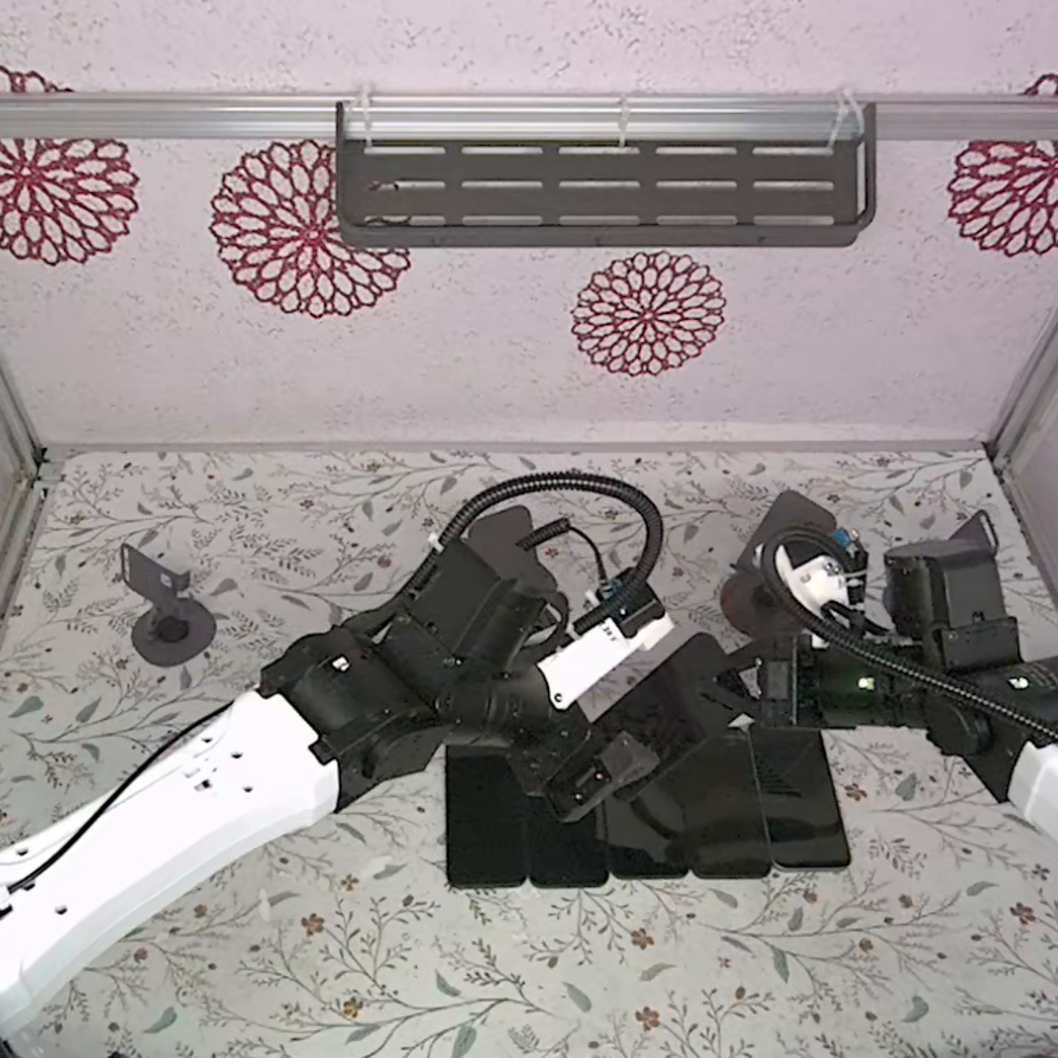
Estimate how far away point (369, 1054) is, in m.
0.816
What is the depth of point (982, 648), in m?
0.629
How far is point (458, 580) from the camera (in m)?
0.558
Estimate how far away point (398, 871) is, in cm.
91.3
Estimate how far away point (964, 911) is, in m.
0.889
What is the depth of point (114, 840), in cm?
46.0
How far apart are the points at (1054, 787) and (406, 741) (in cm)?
34.0
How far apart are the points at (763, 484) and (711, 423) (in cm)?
11.5
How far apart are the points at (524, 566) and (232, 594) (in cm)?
59.7
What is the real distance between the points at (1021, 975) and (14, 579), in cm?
105.3
